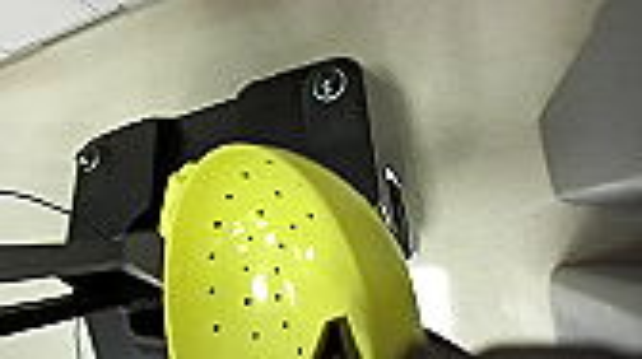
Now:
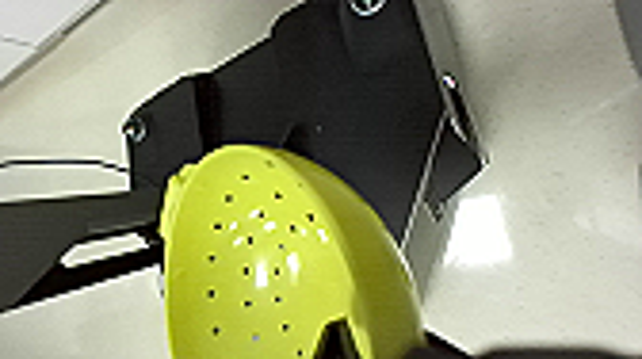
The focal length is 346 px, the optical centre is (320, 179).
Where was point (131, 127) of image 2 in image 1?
[84, 156]
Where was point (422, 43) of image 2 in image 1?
[368, 137]
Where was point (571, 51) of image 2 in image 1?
[502, 160]
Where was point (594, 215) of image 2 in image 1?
[510, 313]
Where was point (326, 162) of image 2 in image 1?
hidden
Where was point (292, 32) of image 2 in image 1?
[258, 100]
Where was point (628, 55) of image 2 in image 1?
[548, 174]
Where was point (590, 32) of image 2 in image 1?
[519, 147]
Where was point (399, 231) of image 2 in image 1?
hidden
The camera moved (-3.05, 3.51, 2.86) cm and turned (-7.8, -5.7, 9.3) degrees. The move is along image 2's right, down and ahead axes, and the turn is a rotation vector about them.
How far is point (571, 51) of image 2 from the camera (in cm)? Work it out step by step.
In image 1: (502, 160)
Lens distortion: small
Without the rotation = (502, 160) rotated by (7.8, 5.7, -9.3) degrees = (543, 75)
Shift in x = 543 - 571 = -28 px
Pixels from centre = 543 - 320 = 223 px
Depth = (focal length · move right - pixels from centre · move ahead) / shift = (346 · (-3.05) - 223 · 2.86) / (-28) = (-1055.3 - 637.78) / (-28) = -1693.08 / (-28) = 60.5 cm
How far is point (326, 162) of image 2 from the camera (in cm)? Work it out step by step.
In image 1: hidden, so can't triangulate
Depth by eye ≈ 48.8 cm
